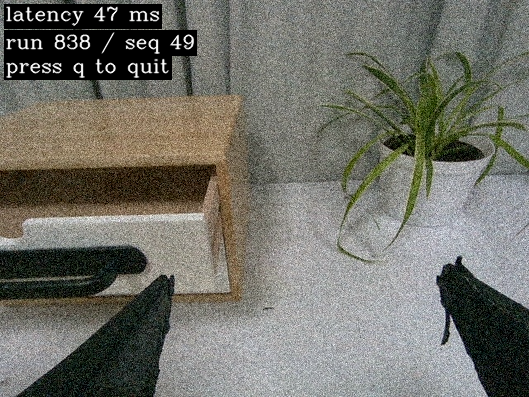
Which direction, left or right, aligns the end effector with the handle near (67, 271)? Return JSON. {"result": "left"}
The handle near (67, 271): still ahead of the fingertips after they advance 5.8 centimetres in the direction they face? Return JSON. {"result": true}
